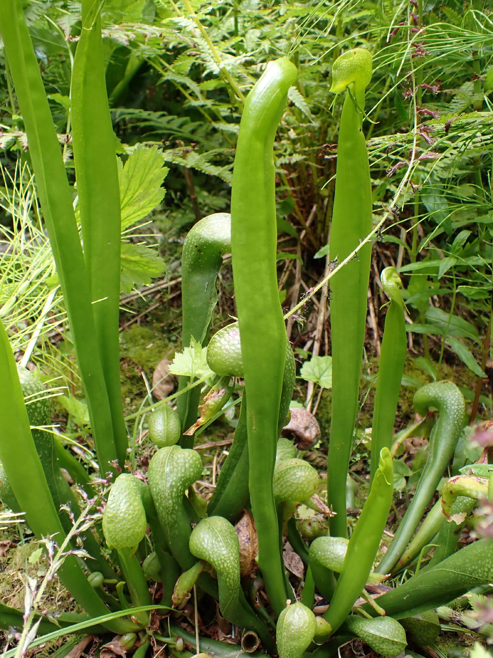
Compute the norm of the vector from the slender plant stalk at (259, 304) to point (347, 230). roughly 11.4 cm
Judge whether the dead curled leaf at (247, 543) lies more than 80 cm away from the camera. (Y/N) N
Any idea how far the green leaf with serrated edge at (141, 183) is from the dead curled leaf at (247, 543)? roughly 35.6 cm
Work out whether the green leaf with serrated edge at (141, 183) or the slender plant stalk at (259, 304) is the more distant one. the green leaf with serrated edge
How far back from the lens is point (347, 289)? roughly 52.5 cm
